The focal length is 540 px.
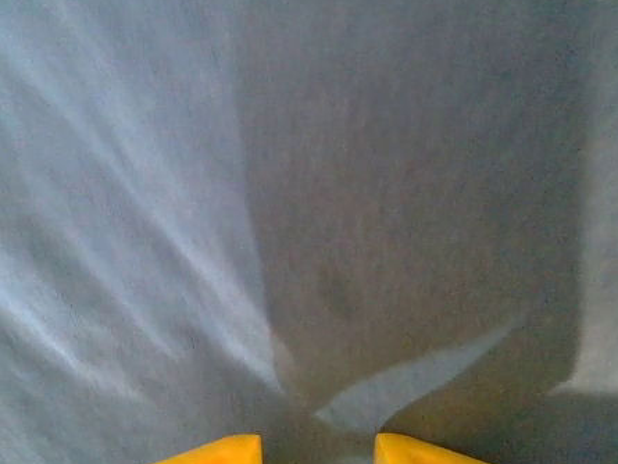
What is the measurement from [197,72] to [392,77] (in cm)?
2.7

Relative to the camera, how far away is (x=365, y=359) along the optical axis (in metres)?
0.083

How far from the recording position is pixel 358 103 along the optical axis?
0.229 feet

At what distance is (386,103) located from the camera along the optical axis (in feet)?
0.225

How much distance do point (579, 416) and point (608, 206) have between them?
0.031 meters

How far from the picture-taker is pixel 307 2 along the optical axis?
0.218 feet

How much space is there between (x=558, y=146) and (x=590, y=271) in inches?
0.65

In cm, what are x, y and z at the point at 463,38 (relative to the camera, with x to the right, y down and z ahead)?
(1.8, -2.2, 6.2)

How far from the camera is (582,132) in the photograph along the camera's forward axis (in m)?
0.061

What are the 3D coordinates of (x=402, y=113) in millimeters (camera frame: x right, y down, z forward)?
(12, -15, 68)

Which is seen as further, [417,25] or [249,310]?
[249,310]

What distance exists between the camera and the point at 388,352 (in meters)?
0.081

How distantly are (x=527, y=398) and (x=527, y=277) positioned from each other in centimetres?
1.9

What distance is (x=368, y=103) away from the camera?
6.9 centimetres

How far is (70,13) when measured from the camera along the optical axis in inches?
3.05

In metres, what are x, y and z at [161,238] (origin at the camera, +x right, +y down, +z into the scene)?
(-0.023, 0.001, 0.087)

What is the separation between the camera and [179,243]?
8.6cm

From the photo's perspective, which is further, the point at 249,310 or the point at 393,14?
the point at 249,310

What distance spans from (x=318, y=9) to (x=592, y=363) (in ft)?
0.189

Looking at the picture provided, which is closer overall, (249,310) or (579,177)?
(579,177)
